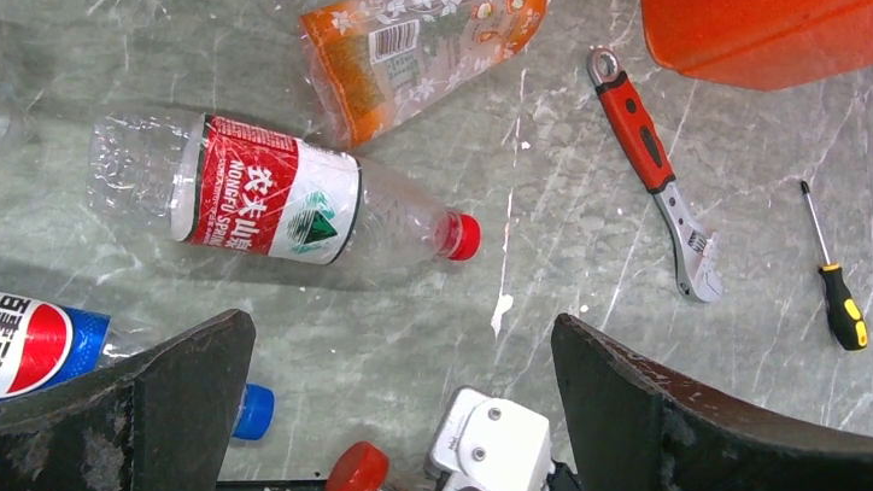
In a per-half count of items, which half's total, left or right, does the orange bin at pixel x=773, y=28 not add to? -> left
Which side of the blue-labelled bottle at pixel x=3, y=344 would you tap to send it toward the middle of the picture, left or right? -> left
